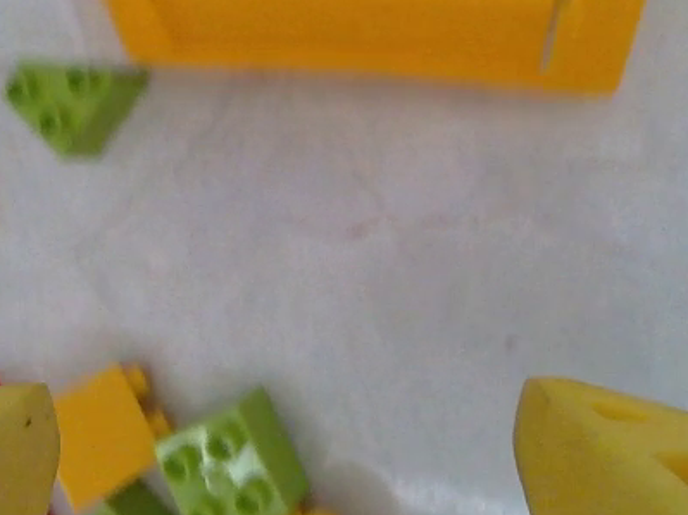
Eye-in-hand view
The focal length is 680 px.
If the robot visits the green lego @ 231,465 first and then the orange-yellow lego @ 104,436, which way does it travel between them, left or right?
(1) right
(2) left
2

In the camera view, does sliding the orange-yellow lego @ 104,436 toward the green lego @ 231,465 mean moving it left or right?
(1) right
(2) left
1

